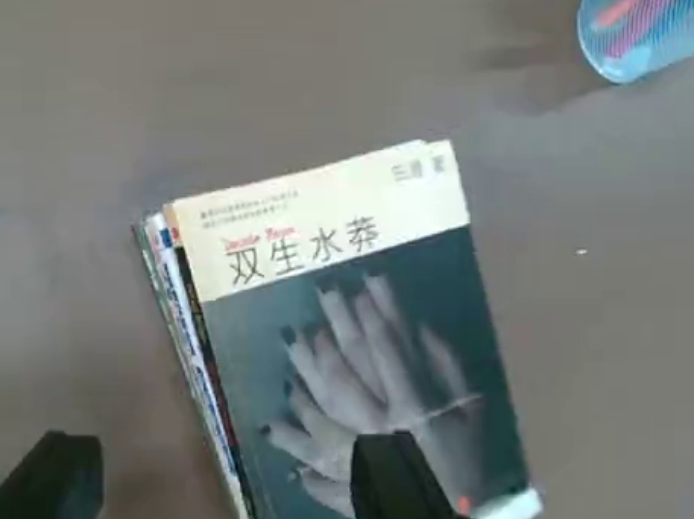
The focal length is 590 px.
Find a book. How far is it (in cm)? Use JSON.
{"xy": [322, 298], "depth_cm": 29.9}
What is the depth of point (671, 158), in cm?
49.9
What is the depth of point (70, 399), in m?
0.306
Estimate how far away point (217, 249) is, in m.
0.281
